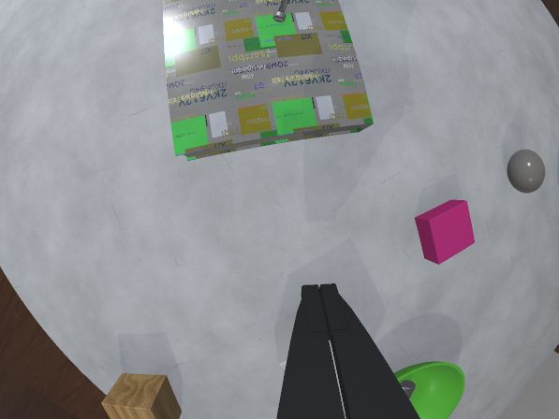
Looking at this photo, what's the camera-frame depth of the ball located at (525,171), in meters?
0.161 m
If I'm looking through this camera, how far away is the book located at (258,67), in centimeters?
14.5 cm
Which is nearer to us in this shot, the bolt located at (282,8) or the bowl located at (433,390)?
the bolt
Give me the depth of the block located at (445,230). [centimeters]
16.7 cm
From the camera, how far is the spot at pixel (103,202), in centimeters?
16.9 cm
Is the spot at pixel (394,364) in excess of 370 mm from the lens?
no
